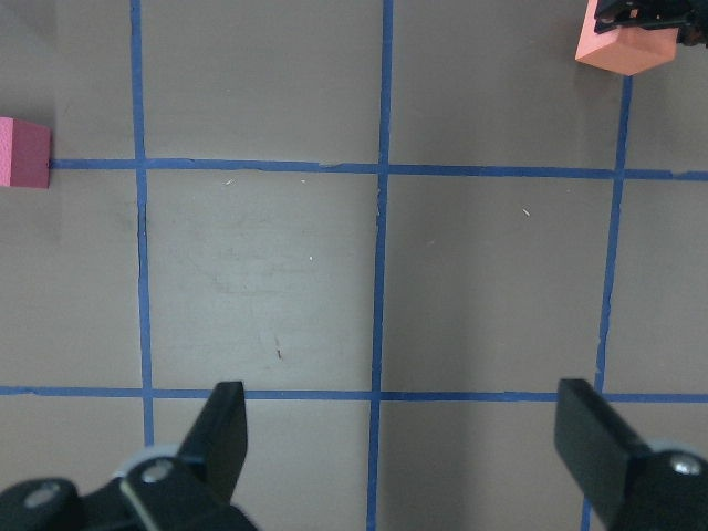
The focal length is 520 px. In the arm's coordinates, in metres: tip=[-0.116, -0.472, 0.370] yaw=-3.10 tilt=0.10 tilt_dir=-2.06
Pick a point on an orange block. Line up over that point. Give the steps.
Orange block: at (625, 50)
Spot straight below the gripper: (365, 257)
Error right in the picture ≈ 0.225 m
Error up in the picture ≈ 0.183 m
Picture right, in the arm's axes = (cos(yaw), sin(yaw)) = (cos(-3.10), sin(-3.10)) = (-0.999, -0.042)
Picture up, in the arm's axes = (-sin(yaw), cos(yaw)) = (0.042, -0.999)
Move = error right × picture right + error up × picture up = 0.225 × (-0.999, -0.042) + 0.183 × (0.042, -0.999) = (-0.217, -0.192) m
Goal = tip + move = (-0.116, -0.472) + (-0.217, -0.192) = (-0.333, -0.664) m
Length of the move = √((-0.217)² + (-0.192)²) = 0.290 m
Lined up before the move (within 0.02 m)? 0.290 ≥ 0.02, so no
